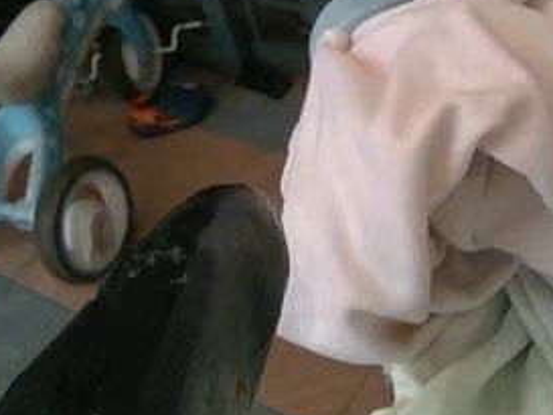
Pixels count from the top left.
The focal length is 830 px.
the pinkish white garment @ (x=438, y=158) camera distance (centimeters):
19
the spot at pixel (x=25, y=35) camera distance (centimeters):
119
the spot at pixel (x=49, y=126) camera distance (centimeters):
121
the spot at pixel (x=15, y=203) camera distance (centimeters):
120
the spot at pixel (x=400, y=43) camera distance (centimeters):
21
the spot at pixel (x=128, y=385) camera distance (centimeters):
7
